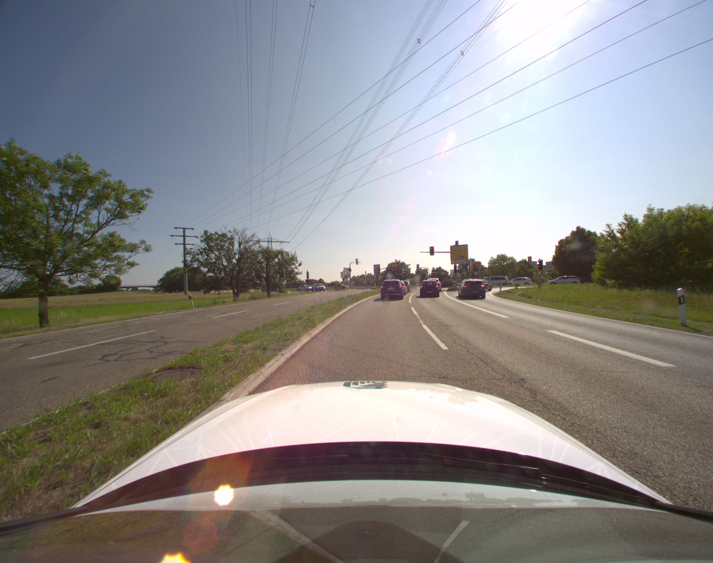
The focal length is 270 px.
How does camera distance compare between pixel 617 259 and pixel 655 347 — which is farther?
pixel 617 259

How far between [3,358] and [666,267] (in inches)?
1497

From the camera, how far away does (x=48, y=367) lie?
4926 mm

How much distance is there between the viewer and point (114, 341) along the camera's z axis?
705cm

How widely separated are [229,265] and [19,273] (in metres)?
15.1

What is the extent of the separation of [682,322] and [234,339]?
510 inches

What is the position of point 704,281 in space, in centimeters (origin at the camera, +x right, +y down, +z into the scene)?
(2601, 10, 2021)

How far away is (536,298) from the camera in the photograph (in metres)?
19.5

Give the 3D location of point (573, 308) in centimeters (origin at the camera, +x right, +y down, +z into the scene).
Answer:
(1052, 137, 1321)

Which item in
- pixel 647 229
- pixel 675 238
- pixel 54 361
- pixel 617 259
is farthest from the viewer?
pixel 617 259

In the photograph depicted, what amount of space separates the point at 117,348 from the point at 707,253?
35.7 meters

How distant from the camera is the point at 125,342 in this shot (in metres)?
6.85

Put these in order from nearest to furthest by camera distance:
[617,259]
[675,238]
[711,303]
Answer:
[711,303]
[675,238]
[617,259]

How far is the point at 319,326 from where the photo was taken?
8438mm

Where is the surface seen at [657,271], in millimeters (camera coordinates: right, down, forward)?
(23715, -668, 21414)

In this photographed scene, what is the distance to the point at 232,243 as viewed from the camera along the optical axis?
25.4 meters

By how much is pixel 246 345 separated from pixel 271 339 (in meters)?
0.59

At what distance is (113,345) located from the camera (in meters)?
6.50

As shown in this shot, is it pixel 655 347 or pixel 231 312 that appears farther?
pixel 231 312

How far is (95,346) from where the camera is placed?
6480 mm

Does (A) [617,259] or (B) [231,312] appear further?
(A) [617,259]

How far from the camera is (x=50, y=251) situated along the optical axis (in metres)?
9.99

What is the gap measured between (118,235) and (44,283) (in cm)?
333
